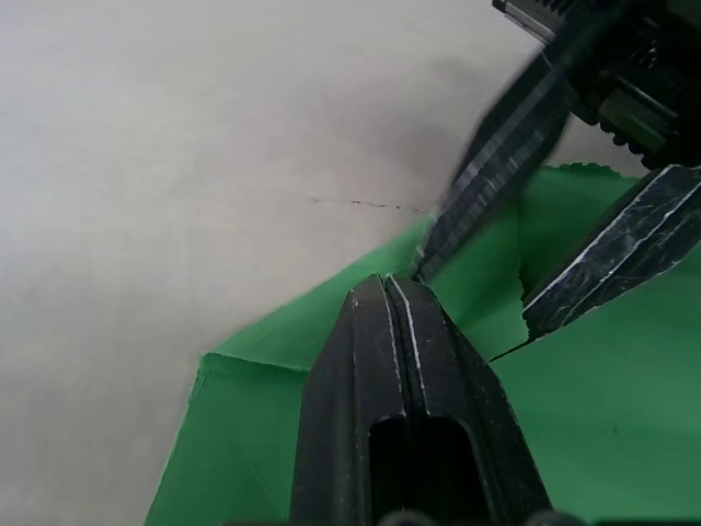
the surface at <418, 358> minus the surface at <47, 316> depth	-3.2 centimetres
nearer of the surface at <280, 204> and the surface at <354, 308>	The surface at <354, 308>
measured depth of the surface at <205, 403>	8.8 centimetres
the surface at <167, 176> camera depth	12.0 centimetres
